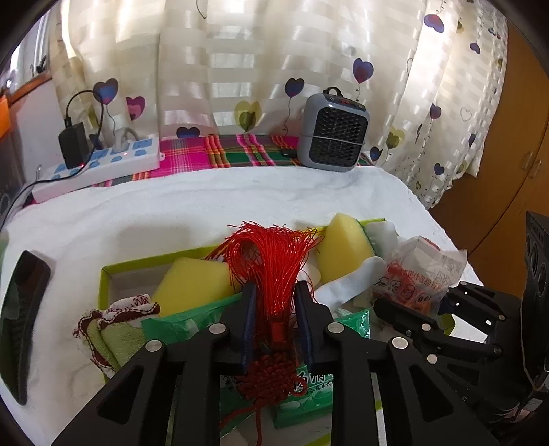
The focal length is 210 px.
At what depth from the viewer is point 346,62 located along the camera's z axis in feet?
1.056

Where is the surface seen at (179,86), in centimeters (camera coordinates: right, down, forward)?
(-15.9, -24.6, 26.6)

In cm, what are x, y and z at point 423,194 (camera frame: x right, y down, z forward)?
(64.1, -16.5, 73.0)

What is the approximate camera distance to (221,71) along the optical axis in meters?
0.280

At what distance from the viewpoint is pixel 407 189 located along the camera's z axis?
0.368 metres

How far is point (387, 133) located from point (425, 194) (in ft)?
1.500

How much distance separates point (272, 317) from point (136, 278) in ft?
0.349

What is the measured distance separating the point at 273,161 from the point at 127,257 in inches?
10.71

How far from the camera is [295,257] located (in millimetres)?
125

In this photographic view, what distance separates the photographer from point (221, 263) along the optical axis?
0.452 ft

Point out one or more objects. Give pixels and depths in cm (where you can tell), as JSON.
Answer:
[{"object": "green-rimmed box", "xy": [106, 274], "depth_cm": 11.5}, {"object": "knot", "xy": [275, 260], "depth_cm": 12.0}, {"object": "white power strip", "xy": [103, 164], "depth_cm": 22.8}, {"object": "grey fan heater", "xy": [333, 133], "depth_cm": 30.4}, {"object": "red-trimmed cloth", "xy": [117, 319], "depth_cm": 7.0}, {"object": "wooden cabinet", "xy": [515, 171]}]

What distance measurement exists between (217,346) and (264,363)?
39mm

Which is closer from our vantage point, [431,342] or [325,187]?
[431,342]

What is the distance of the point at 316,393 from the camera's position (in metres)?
0.103

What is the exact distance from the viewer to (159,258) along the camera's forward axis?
13.3cm

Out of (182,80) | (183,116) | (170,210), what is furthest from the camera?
(183,116)

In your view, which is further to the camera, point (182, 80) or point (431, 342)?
point (182, 80)

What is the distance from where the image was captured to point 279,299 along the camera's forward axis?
10.8 cm
